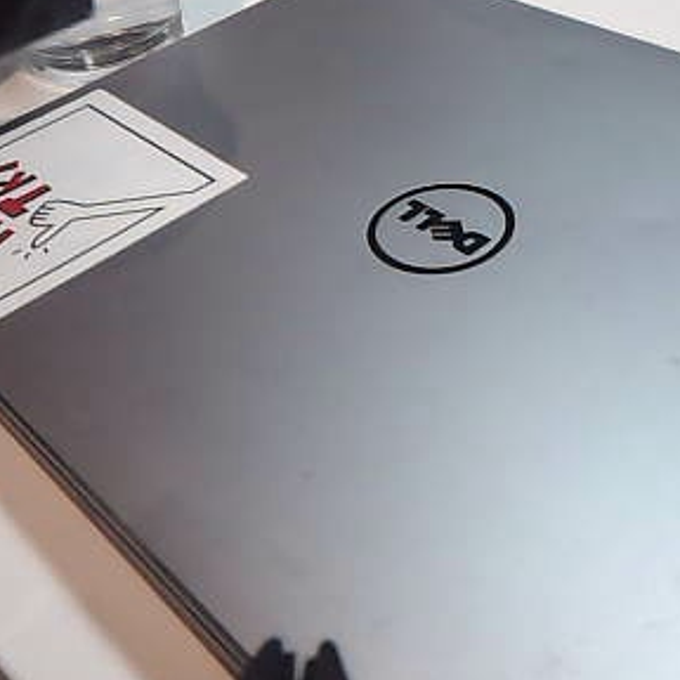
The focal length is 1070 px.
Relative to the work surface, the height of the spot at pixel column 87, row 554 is 0.0 centimeters.
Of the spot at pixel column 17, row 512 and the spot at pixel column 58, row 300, the spot at pixel column 17, row 512 is lower.
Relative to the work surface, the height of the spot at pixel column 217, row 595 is 2.3 centimeters.
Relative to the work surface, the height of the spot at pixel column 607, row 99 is 2.4 centimeters.
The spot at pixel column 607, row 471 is 2.5 centimeters above the work surface.
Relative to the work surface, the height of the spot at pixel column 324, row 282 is 2.3 centimeters.
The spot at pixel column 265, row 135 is 2.2 centimeters above the work surface.
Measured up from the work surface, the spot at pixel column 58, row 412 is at 2.1 centimeters.
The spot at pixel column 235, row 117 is 2.1 centimeters above the work surface.
